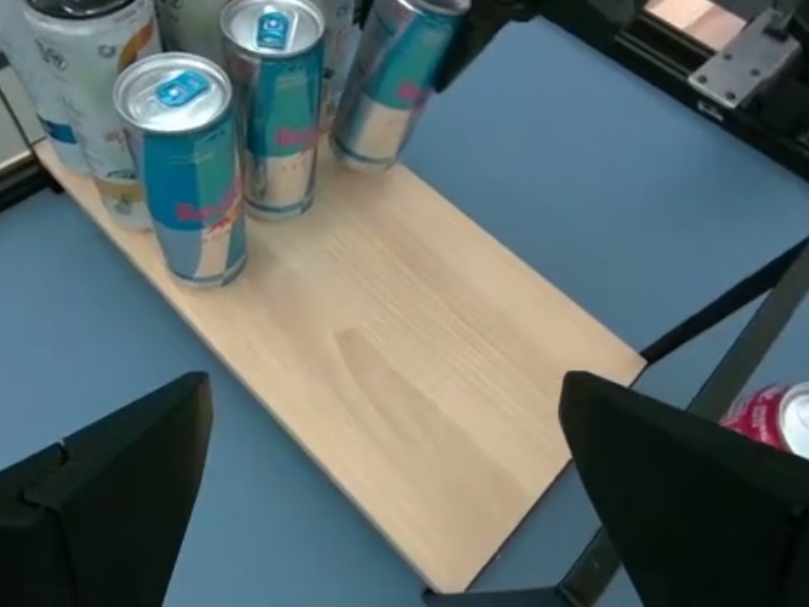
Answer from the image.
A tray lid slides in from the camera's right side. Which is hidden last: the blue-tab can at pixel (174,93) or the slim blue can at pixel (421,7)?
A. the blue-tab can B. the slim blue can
A.
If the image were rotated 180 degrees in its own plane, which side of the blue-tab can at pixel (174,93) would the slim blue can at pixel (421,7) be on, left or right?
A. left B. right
A.
